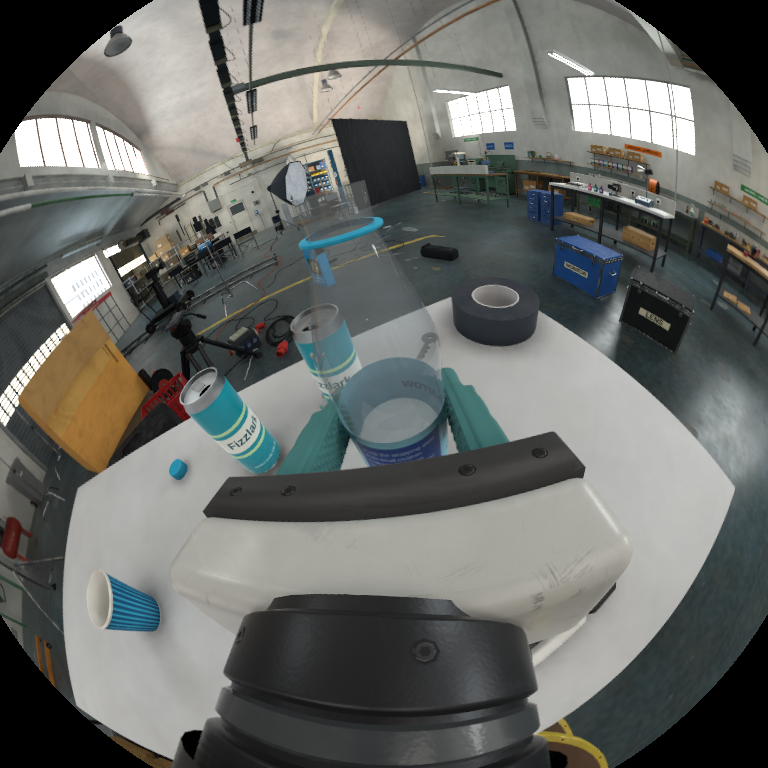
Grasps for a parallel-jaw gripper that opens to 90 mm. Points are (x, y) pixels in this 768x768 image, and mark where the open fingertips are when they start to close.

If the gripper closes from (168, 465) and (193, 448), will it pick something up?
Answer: No

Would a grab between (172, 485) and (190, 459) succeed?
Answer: Yes

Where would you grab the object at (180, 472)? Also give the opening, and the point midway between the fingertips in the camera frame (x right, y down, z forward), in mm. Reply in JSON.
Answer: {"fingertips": [[172, 483], [188, 458]], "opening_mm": 53, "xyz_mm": [-337, 144, 342]}

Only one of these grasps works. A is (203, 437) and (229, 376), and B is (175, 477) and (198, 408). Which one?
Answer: A

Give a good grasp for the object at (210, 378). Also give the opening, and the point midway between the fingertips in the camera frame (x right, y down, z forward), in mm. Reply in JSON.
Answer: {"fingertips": [[190, 429], [238, 380]], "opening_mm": 79, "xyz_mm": [-186, 23, 255]}

